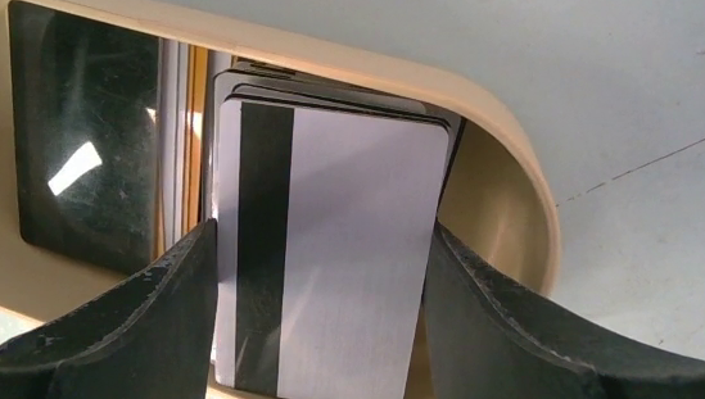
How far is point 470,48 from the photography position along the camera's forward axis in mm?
153

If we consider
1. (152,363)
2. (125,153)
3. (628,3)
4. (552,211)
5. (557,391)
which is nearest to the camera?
(557,391)

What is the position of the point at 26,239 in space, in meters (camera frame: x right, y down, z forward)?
(-0.117, 0.014, 0.194)

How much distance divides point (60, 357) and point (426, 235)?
0.09 m

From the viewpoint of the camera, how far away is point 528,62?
151 mm

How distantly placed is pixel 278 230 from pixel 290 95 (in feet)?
0.11

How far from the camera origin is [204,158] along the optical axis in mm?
169

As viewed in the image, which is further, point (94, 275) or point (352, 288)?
point (94, 275)

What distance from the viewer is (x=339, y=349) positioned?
0.15 m

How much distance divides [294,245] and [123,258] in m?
0.08

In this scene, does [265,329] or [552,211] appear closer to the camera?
[552,211]

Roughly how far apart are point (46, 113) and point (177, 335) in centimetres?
11.3

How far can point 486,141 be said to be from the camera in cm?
16.0

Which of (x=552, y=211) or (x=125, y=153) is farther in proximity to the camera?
(x=125, y=153)

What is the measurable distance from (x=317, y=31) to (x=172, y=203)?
0.07 meters

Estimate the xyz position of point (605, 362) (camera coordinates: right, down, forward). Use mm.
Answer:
(28, 18, 64)

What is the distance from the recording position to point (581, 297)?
0.17 meters

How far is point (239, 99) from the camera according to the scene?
0.13 metres

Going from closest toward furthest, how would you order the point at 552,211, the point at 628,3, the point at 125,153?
the point at 552,211, the point at 628,3, the point at 125,153

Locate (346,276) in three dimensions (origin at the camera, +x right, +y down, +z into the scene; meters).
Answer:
(-0.002, 0.019, 0.141)

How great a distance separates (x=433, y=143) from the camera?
0.408 feet

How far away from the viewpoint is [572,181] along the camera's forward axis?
160 mm

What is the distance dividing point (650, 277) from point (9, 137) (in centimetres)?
21.2
